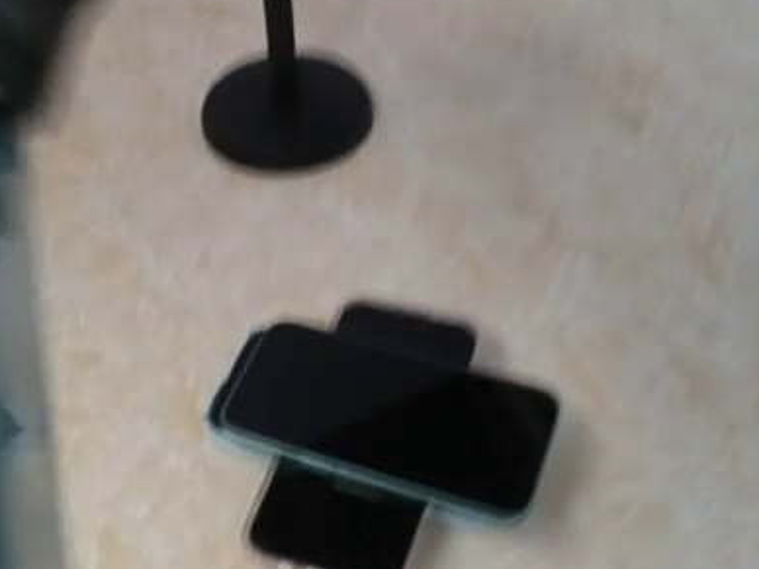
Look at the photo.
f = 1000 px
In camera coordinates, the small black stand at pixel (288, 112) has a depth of 25.1 inches.
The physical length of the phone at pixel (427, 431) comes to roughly 5.7 inches.
